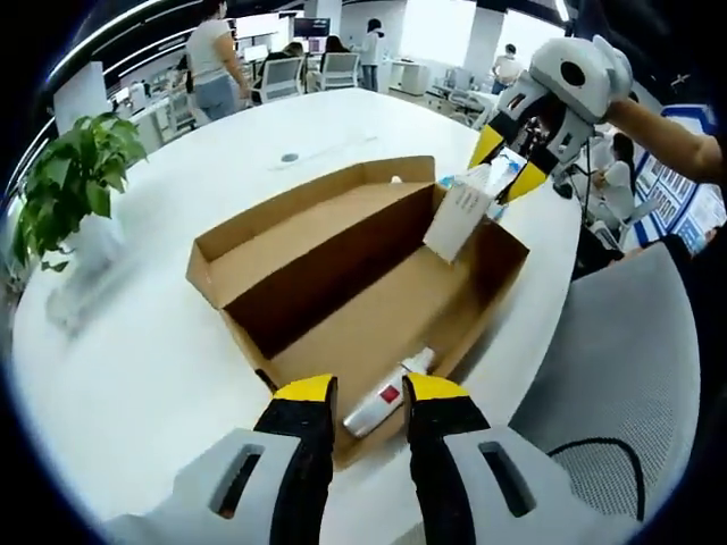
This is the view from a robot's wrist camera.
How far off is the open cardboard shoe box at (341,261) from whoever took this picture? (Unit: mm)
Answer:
248 millimetres
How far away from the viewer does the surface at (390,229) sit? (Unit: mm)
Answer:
281 millimetres
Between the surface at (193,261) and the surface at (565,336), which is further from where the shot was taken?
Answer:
the surface at (565,336)
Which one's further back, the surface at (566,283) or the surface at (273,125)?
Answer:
the surface at (273,125)
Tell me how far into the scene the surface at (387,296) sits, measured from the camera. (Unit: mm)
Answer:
288 millimetres
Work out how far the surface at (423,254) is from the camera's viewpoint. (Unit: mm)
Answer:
334 millimetres
